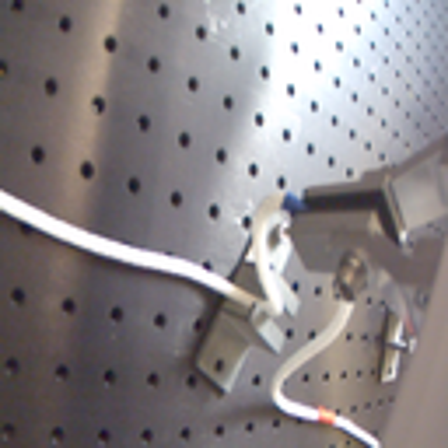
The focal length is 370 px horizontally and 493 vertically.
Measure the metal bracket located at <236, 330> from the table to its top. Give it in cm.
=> 2.9cm
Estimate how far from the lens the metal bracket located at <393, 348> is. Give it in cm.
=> 32.0cm
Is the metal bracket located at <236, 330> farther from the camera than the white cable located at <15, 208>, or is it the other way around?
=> The metal bracket
